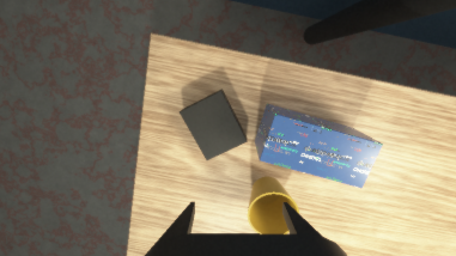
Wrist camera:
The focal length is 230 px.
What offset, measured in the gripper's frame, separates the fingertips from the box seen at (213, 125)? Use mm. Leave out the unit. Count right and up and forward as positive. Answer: -30, +1, +226
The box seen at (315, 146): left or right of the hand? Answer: right
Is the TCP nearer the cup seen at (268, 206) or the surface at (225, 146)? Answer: surface at (225, 146)
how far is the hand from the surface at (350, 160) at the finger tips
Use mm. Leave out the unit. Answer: 236
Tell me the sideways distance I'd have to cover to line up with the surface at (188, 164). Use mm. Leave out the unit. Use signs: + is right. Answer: -80
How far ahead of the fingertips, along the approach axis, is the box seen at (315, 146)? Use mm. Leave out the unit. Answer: 164
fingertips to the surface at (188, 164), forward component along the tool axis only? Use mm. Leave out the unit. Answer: 259
